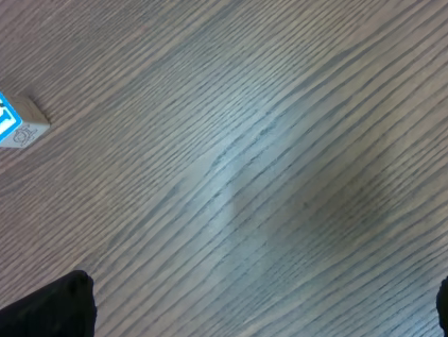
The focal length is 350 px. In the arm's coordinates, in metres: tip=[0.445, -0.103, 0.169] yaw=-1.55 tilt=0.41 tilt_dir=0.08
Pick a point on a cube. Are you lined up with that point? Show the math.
Cube: pixel (9, 119)
Going straight down, the gripper lands at: (281, 205)
Error right in the image ≈ -0.198 m
Error up in the image ≈ 0.064 m
Image right, in the arm's axes = (cos(yaw), sin(yaw)) = (cos(-1.55), sin(-1.55)) = (0.021, -1.000)
Image up, in the arm's axes = (-sin(yaw), cos(yaw)) = (1.000, 0.021)
Move = error right × image right + error up × image up = -0.198 × (0.021, -1.000) + 0.064 × (1.000, 0.021) = (0.060, 0.199) m
Target = tip + move = (0.445, -0.103) + (0.060, 0.199) = (0.505, 0.096) m
Distance to move = √(0.060² + 0.199²) = 0.208 m
Lined up (within 0.02 m)? 0.208 ≥ 0.02, so no
